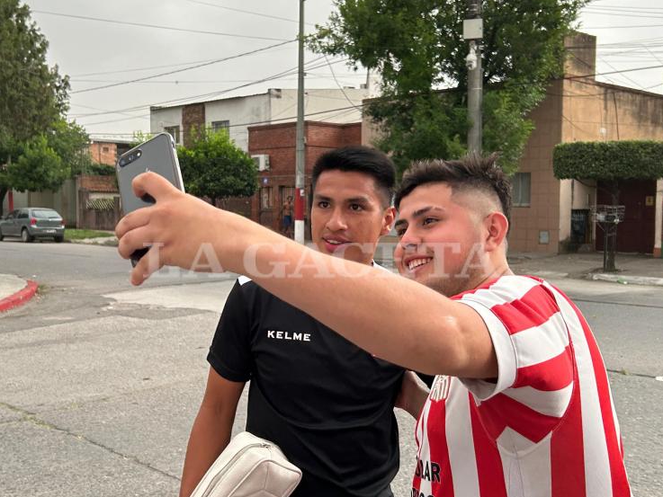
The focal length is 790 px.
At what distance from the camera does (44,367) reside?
801 cm

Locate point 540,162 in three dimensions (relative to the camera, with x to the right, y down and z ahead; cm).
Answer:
(686, -284, 2603)

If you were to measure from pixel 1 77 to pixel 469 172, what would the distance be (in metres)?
16.2

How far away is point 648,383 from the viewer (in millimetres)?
7303

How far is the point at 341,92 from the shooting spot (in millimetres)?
46659

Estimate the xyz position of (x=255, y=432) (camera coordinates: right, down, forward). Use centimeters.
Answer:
(-21, 50, 213)

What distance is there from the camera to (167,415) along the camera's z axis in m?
6.13

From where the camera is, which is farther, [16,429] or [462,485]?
[16,429]

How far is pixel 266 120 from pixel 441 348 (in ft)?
144

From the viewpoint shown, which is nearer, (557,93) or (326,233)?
(326,233)

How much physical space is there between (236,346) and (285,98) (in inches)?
1695

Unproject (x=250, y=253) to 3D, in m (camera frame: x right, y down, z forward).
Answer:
(-0.11, 0.01, 1.04)

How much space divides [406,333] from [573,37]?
27494mm

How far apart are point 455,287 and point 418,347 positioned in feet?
1.67

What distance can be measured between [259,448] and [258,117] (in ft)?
142

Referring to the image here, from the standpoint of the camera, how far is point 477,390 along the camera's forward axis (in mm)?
1204

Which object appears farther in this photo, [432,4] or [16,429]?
[432,4]

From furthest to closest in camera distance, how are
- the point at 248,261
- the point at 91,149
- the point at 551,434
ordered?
the point at 91,149
the point at 551,434
the point at 248,261

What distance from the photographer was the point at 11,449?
523 centimetres

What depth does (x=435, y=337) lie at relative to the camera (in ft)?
3.52

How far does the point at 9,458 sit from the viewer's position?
5051 mm

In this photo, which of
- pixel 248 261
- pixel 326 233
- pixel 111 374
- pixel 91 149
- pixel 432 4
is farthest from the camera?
pixel 91 149

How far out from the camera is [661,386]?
7.17 metres
